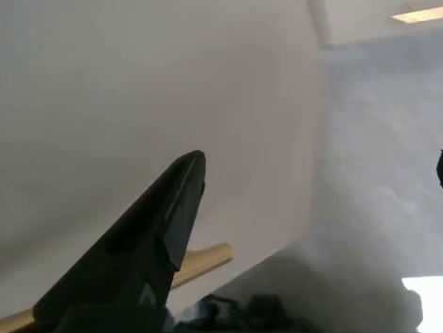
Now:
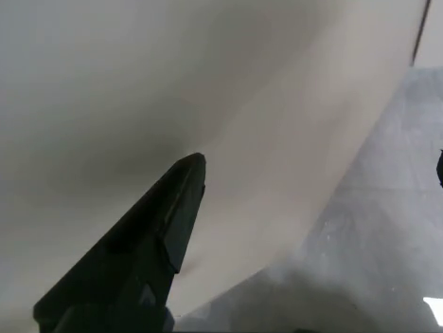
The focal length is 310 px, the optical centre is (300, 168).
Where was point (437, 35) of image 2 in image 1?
[334, 13]
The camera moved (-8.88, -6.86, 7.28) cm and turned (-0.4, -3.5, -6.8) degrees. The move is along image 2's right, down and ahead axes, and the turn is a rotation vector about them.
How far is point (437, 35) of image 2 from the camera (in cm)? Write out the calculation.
Same point in image 1: (334, 13)
Lens distortion: small
Corrected for the turn = (334, 13) rotated by (0.4, 3.5, 6.8) degrees = (372, 15)
Disparity in x = 372 - 437 = -65 px
Pixels from centre = 372 - 300 = 72 px
Depth = (focal length * move right - pixels from centre * move ahead) / disparity = (310 * (-8.88) - 72 * 7.28) / (-65) = (-2752.8 - 524.16) / (-65) = -3276.96 / (-65) = 50.4 cm
